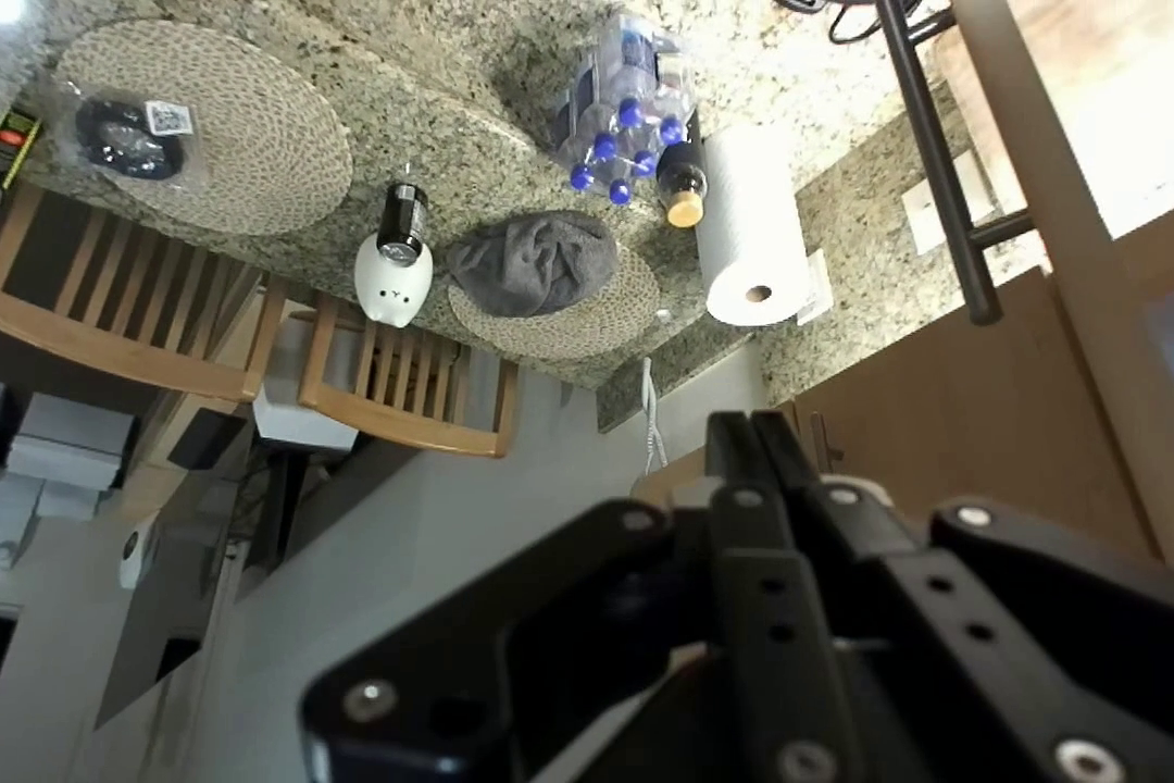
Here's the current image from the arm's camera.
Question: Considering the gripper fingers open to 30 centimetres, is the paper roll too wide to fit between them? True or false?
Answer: False

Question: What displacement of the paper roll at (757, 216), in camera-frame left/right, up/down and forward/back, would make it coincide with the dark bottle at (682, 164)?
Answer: 11.4 centimetres to the left, 6.0 centimetres up, 5.5 centimetres back

